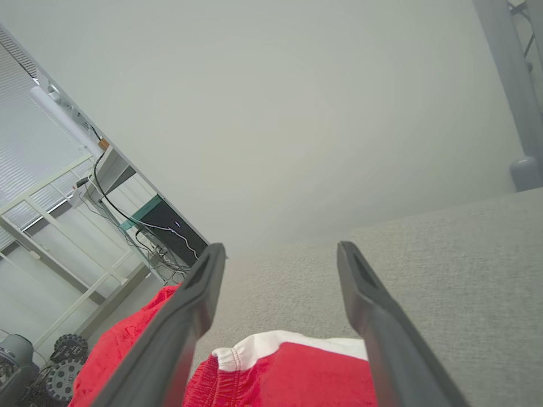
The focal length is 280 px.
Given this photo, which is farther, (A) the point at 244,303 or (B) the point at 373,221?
(B) the point at 373,221

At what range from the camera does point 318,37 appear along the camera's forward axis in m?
0.491

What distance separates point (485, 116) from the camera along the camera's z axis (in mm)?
441

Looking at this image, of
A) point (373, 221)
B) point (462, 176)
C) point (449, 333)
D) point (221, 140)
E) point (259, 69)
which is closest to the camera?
point (449, 333)

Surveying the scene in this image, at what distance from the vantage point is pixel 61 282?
87.42 inches

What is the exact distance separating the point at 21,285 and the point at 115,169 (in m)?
1.646

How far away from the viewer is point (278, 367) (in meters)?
0.172

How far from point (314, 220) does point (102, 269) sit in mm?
2331

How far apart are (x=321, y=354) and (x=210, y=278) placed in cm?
11.7

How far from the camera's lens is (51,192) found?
2268 mm

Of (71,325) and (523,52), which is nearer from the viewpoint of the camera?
(523,52)

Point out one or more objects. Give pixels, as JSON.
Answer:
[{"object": "dark box", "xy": [176, 225]}]

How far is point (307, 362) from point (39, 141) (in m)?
2.883

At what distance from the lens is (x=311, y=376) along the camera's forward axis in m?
0.155

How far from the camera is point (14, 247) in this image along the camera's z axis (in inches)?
82.48

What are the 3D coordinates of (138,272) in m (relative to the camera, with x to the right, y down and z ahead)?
(-1.218, 0.629, 2.531)

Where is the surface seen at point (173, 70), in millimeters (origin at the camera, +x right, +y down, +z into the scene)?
(-226, -306, 675)

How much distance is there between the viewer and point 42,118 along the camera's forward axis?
2.295m
